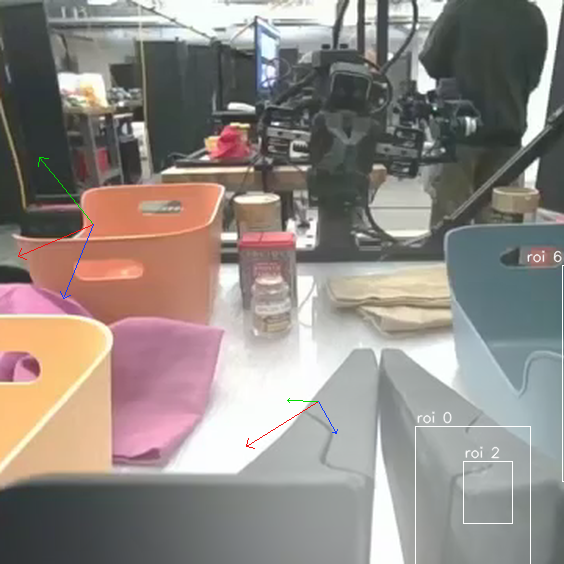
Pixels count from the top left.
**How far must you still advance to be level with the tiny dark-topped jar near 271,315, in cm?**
around 38.5 cm

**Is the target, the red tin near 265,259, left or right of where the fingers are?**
left

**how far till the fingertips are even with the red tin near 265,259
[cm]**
around 39.6 cm

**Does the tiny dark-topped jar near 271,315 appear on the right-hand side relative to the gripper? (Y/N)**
N

